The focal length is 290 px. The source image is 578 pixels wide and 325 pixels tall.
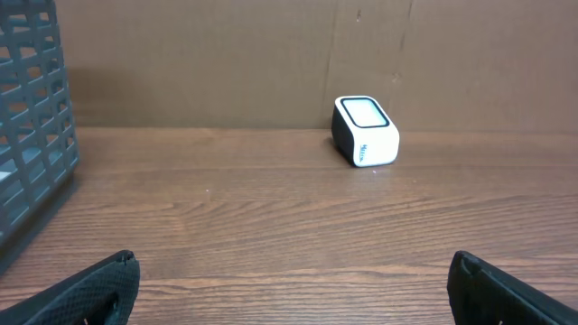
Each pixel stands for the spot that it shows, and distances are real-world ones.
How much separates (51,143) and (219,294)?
25.6 centimetres

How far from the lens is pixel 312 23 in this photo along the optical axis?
21.40 inches

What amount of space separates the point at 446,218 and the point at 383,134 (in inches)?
6.53

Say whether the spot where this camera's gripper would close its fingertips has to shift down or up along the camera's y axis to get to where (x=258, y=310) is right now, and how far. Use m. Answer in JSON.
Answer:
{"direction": "down", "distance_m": 0.099}

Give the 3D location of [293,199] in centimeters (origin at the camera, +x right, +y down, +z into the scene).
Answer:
(0.6, 5.0, 41.6)

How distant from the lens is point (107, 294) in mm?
76

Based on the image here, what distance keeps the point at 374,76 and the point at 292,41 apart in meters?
0.185

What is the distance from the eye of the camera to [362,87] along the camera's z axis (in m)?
0.615

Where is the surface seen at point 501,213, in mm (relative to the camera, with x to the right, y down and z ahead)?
(303, 71, 416)

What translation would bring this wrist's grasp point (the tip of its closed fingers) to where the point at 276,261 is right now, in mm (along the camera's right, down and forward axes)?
(-13, 71, 220)

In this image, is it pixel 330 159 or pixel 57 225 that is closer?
pixel 57 225

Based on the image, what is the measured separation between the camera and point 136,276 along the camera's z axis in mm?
93

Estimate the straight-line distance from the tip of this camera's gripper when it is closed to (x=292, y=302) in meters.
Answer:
0.203

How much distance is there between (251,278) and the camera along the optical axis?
0.968 feet

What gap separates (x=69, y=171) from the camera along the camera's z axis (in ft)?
1.203

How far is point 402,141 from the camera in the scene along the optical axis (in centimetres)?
61.6

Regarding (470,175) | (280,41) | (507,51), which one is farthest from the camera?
(507,51)

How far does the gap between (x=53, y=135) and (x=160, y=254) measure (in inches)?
7.57

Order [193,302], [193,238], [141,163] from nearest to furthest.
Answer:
[193,302], [193,238], [141,163]

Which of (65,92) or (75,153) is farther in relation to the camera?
(75,153)

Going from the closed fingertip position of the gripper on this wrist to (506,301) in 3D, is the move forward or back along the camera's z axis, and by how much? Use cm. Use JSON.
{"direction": "back", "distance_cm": 2.7}

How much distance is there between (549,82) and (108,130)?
0.950 meters

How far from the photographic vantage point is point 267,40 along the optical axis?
1.807 ft

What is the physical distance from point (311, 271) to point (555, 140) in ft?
2.372

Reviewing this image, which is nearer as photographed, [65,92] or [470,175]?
[65,92]

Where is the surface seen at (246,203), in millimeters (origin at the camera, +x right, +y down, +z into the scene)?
(-59, 54, 399)

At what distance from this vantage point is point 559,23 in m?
0.590
